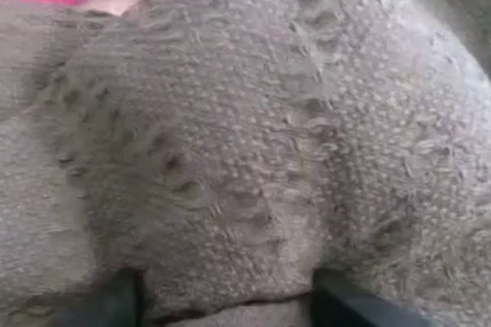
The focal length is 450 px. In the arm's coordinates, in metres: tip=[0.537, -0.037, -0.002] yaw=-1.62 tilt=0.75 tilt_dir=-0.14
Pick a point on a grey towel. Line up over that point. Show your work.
Grey towel: pixel (258, 132)
Spot straight below the gripper: (227, 287)
Gap right in the picture ≈ 0.002 m
Gap up in the picture ≈ 0.025 m
Picture right, in the arm's axes = (cos(yaw), sin(yaw)) = (cos(-1.62), sin(-1.62)) = (-0.049, -0.999)
Picture up, in the arm's axes = (-sin(yaw), cos(yaw)) = (0.999, -0.049)
Move = gap right × picture right + gap up × picture up = 0.002 × (-0.049, -0.999) + 0.025 × (0.999, -0.049) = (0.025, -0.003) m
New position = tip + move = (0.537, -0.037) + (0.025, -0.003) = (0.562, -0.040) m
Length of the move = √(0.025² + (-0.003)²) = 0.025 m
Lined up to begin with (within 0.02 m)? 0.025 ≥ 0.02, so no
